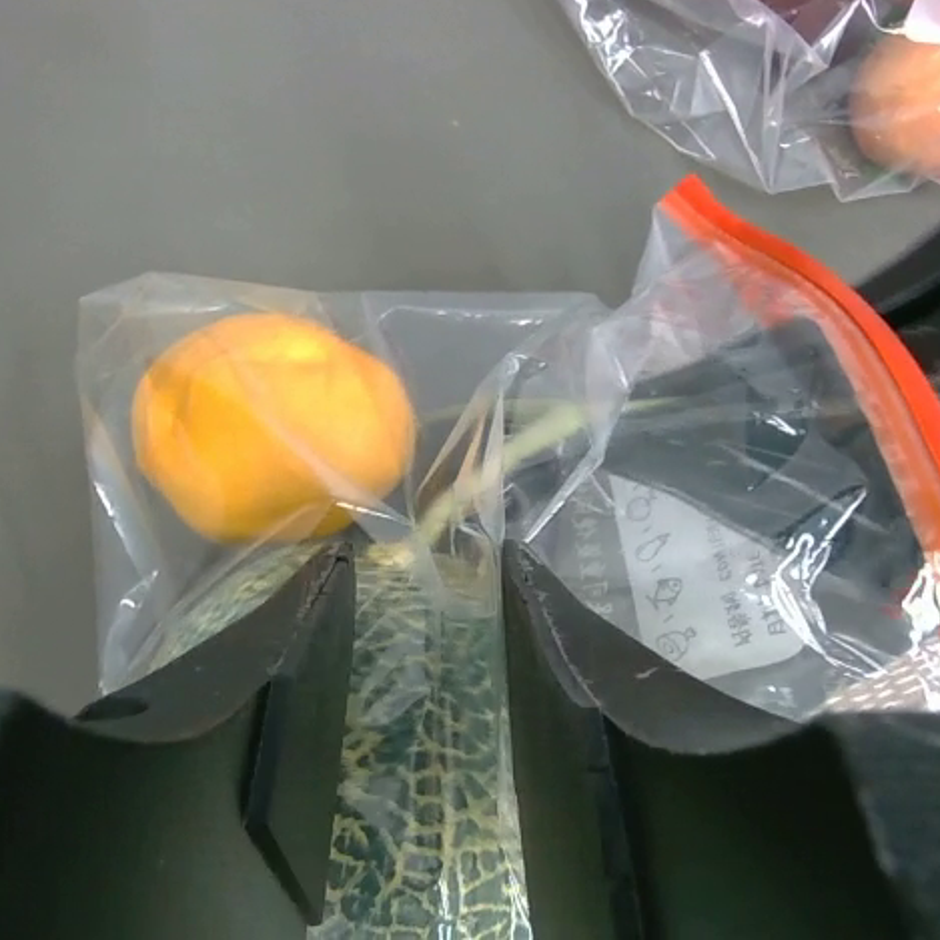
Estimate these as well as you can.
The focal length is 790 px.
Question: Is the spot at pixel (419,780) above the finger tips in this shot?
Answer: No.

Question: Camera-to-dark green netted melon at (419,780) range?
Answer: Close to 5.3 inches.

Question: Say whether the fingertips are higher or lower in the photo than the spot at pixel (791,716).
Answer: The fingertips are higher in the photo.

